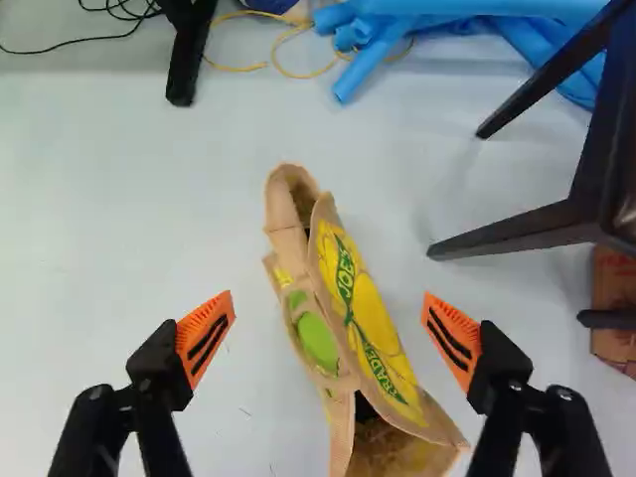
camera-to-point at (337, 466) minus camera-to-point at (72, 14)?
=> -41.8cm
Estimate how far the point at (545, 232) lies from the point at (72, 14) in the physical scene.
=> 139.7cm
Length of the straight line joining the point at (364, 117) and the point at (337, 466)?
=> 74.7cm
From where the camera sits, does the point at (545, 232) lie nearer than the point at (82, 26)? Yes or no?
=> Yes
